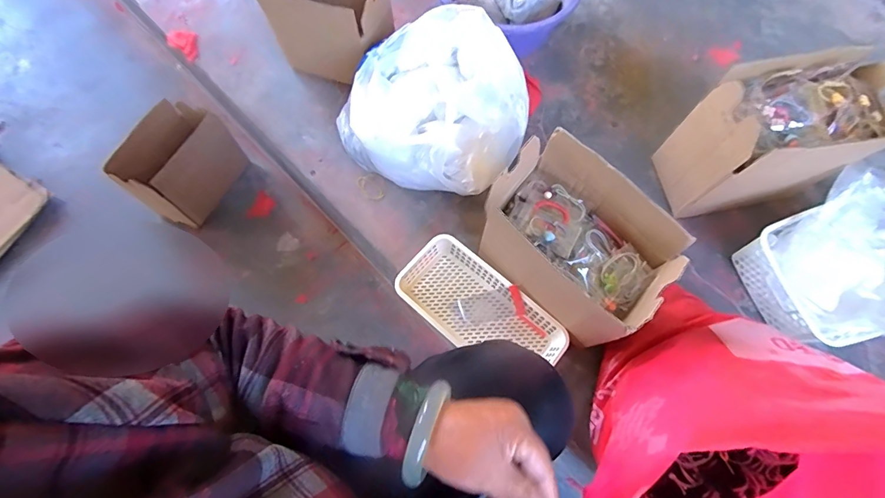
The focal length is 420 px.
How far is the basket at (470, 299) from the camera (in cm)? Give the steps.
Edges: (418, 252), (555, 365)
True size: about 28.4 cm
Size in pixels = sqrt((555 - 418)^2 + (365 - 252)^2) = 178 px
Distance = focal length * true size / size in pixels = 420 * 28.4 / 178 = 67.0 cm
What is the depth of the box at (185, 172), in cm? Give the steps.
Edges: (134, 126), (223, 196)
True size: about 23.2 cm
Size in pixels = sqrt((223 - 134)^2 + (196 - 126)^2) = 113 px
Distance = focal length * true size / size in pixels = 420 * 23.2 / 113 = 86.2 cm
